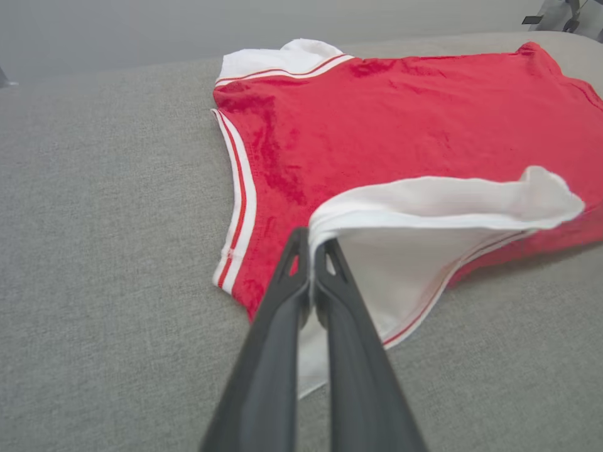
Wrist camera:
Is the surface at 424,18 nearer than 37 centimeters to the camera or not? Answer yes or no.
No
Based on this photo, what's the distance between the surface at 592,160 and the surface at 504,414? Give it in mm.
263 millimeters
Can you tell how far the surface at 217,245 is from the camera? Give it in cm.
21.1 centimeters
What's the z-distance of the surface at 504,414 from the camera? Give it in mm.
177 millimeters
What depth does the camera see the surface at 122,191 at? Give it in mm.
231 millimeters
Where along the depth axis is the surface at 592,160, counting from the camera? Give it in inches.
11.2 inches
